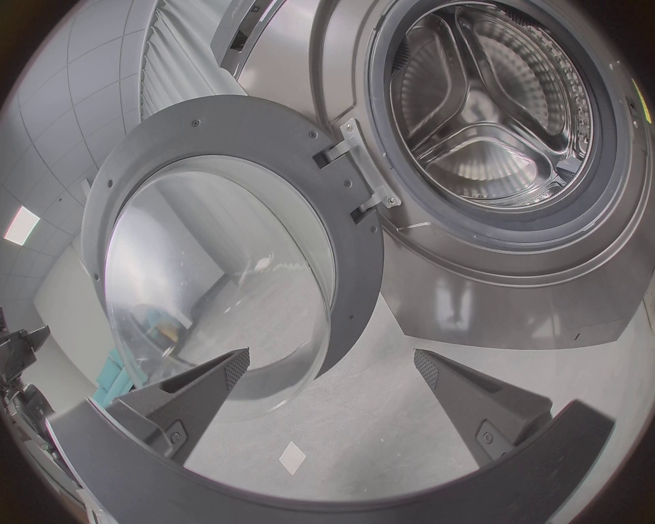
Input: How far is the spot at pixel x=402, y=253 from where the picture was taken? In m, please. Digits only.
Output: 0.293
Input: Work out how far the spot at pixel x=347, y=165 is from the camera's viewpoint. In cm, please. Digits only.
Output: 20.0
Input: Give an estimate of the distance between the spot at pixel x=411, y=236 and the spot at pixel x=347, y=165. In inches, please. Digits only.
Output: 5.9
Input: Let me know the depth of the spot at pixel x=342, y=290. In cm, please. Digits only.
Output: 25.0
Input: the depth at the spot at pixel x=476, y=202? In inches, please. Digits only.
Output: 8.9
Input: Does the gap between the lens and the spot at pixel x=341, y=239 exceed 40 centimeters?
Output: No.
